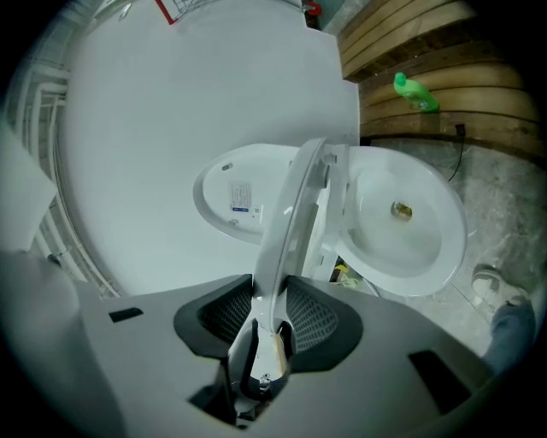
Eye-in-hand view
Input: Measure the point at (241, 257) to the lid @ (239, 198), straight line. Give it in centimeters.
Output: approx 42.4 cm
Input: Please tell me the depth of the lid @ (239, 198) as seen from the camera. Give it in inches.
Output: I'd say 22.9 in.
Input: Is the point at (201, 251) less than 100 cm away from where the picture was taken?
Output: Yes.
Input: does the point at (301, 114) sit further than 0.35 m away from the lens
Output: Yes.
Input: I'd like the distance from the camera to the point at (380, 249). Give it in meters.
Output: It's about 0.379 m away.
